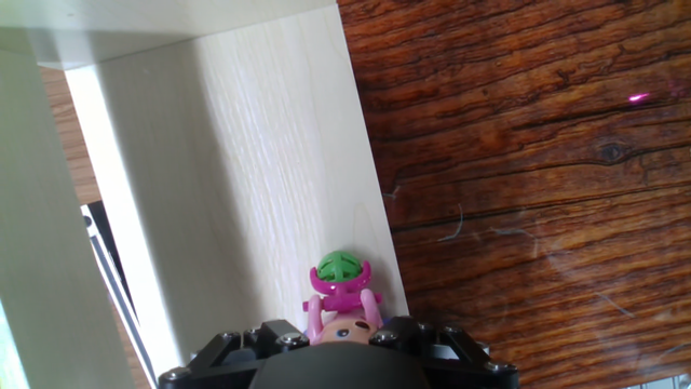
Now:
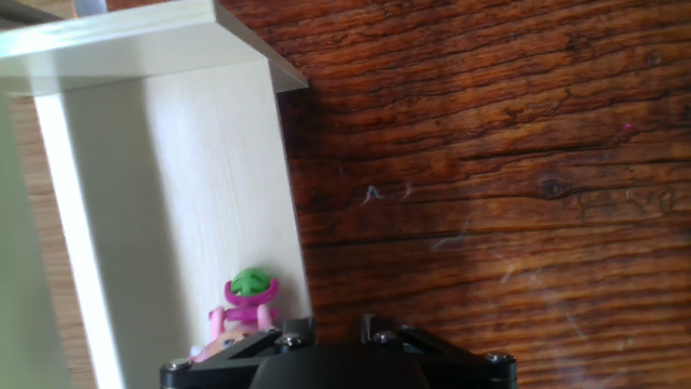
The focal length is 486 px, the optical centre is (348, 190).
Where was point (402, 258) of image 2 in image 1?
[455, 241]
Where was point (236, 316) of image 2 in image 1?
[335, 304]
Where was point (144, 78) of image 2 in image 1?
[196, 38]
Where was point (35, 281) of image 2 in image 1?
[92, 284]
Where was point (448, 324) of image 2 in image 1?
[511, 308]
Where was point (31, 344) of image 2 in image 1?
[97, 359]
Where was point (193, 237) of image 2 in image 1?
[265, 221]
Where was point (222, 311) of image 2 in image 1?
[319, 300]
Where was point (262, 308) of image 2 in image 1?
[367, 293]
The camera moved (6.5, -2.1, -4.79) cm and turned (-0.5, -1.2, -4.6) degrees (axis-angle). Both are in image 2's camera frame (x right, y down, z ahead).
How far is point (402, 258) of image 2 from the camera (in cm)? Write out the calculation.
Same point in image 1: (455, 241)
Lens distortion: small
Corrected for the turn = (455, 241) rotated by (0.5, 1.2, 4.6) degrees = (461, 246)
Disparity in x = 461 - 402 = 59 px
Pixels from centre = 461 - 348 = 113 px
Depth = (focal length * move right - pixels from centre * move ahead) / disparity = (486 * 6.5 - 113 * (-4.79)) / 59 = (3159 - (-541.27)) / 59 = 3700.27 / 59 = 62.7 cm
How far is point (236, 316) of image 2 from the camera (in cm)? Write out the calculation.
Same point in image 1: (335, 304)
Lens distortion: small
Corrected for the turn = (335, 304) rotated by (0.5, 1.2, 4.6) degrees = (336, 298)
Disparity in x = 336 - 236 = 100 px
Pixels from centre = 336 - 348 = -12 px
Depth = (focal length * move right - pixels from centre * move ahead) / disparity = (486 * 6.5 - (-12) * (-4.79)) / 100 = (3159 - 57.48) / 100 = 3101.52 / 100 = 31.0 cm
